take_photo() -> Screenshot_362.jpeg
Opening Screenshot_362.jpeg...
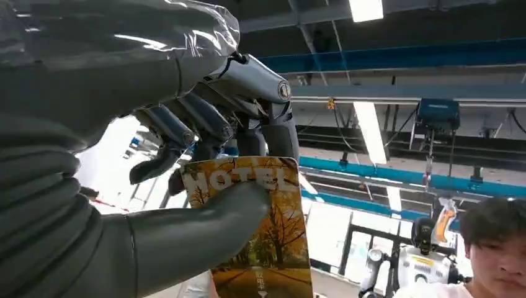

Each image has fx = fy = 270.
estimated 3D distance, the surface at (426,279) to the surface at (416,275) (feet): 0.2
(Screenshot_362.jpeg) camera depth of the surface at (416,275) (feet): 5.0
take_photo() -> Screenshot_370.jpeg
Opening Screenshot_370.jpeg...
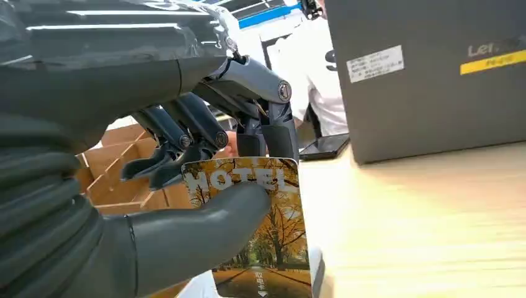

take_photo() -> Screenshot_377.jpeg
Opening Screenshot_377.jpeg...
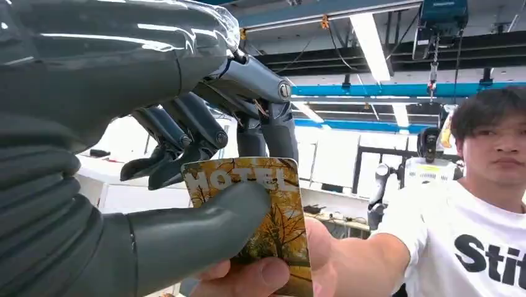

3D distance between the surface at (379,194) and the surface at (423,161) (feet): 1.1
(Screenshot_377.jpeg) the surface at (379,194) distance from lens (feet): 5.7
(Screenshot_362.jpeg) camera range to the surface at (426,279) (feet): 4.9
